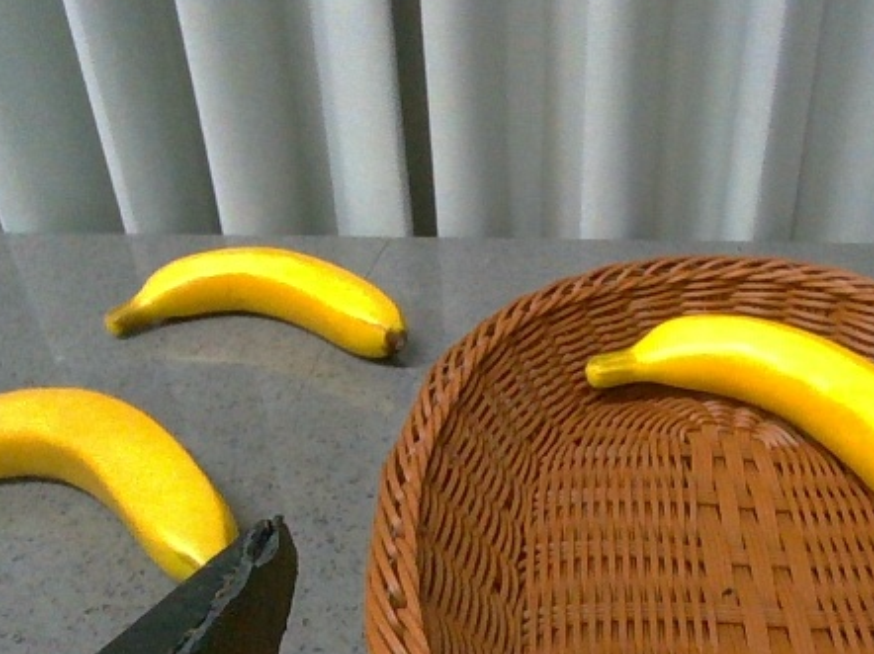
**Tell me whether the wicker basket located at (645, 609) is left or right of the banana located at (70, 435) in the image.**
right

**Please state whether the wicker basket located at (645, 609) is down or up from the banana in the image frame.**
down

